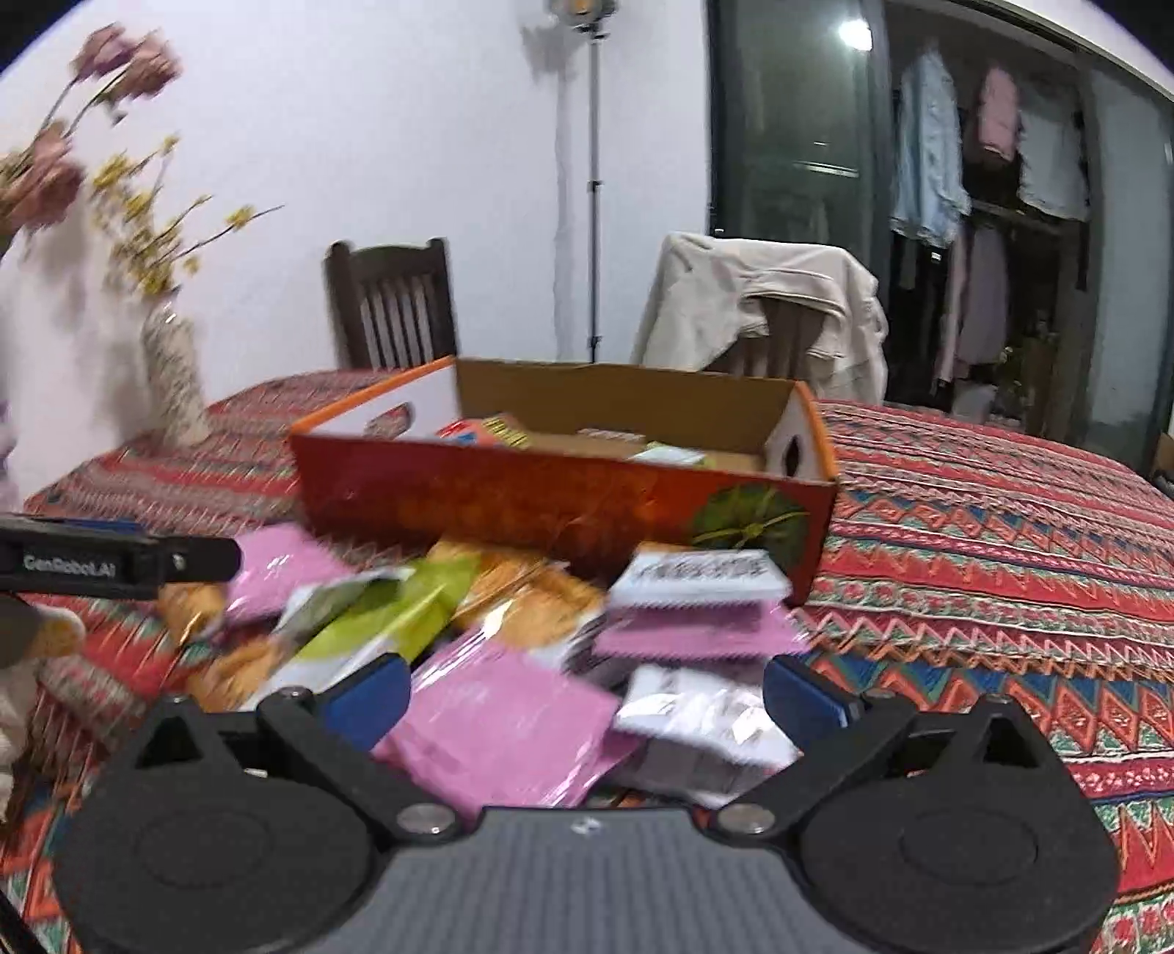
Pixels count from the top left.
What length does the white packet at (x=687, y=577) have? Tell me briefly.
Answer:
6.2 centimetres or so.
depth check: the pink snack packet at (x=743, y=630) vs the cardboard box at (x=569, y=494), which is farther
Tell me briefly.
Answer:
Probably the cardboard box.
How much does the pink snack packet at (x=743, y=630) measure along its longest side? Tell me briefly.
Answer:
around 7.4 centimetres
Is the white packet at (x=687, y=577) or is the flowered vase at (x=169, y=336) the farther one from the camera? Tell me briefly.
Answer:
The flowered vase is farther.
